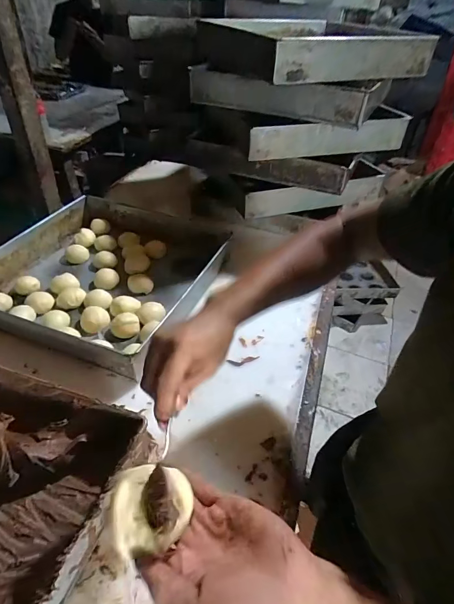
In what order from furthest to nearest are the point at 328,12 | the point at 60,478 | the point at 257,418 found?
the point at 328,12 > the point at 257,418 > the point at 60,478

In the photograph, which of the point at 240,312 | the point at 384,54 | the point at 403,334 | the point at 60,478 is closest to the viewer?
the point at 240,312

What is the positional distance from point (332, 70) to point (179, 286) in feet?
1.718

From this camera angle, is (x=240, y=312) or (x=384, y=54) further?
(x=384, y=54)

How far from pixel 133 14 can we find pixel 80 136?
51.1 cm

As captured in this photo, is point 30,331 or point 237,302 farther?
point 30,331

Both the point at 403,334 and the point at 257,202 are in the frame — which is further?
the point at 403,334

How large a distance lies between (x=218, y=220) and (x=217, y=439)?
59.8cm

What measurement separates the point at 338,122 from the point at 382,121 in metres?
0.132

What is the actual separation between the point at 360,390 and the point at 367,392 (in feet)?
0.098

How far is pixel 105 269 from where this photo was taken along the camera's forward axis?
74.6 centimetres

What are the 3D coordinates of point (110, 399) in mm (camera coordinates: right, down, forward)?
(-184, 155, 563)

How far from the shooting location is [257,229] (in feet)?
3.052

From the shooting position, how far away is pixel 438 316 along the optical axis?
33.8 cm

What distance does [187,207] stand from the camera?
43.94 inches

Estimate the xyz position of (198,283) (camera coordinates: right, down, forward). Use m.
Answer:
(-0.053, -0.034, 0.660)

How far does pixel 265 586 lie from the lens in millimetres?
219

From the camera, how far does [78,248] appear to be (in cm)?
81.8

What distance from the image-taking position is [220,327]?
351 mm

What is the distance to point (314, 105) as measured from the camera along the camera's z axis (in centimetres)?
71.1

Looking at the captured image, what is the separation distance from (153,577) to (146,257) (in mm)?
643

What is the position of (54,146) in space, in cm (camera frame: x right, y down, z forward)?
(-72.1, -65.0, 147.6)

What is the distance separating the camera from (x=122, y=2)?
1309 mm
